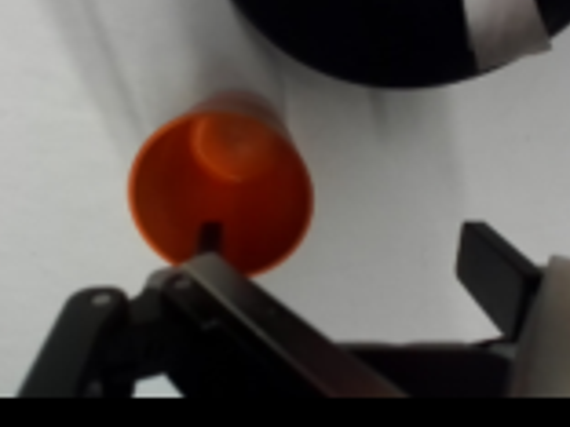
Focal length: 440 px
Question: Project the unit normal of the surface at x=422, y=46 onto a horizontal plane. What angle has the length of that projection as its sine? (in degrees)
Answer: 58°

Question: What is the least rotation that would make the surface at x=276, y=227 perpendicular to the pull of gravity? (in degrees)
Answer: 82°

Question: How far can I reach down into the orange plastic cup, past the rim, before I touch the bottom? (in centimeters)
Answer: 7.8 centimeters

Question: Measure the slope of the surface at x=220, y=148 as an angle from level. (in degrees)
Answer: 1°

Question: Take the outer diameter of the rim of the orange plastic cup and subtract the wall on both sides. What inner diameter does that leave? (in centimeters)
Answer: 7.3 centimeters

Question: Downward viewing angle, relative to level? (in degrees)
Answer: 63°

